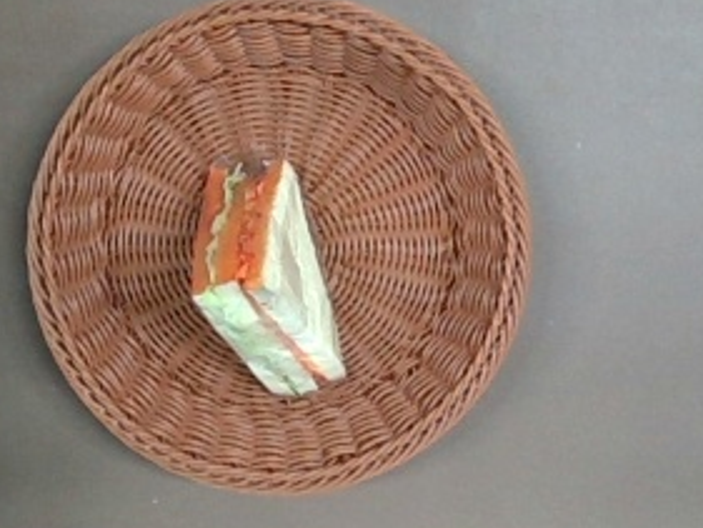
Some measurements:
the surface at x=371, y=479 distance to camera	59.0 centimeters
the surface at x=48, y=356 distance to camera	61.5 centimeters
the surface at x=306, y=83 distance to camera	59.2 centimeters
the surface at x=248, y=326 distance to camera	49.5 centimeters
the surface at x=609, y=111 distance to camera	62.5 centimeters
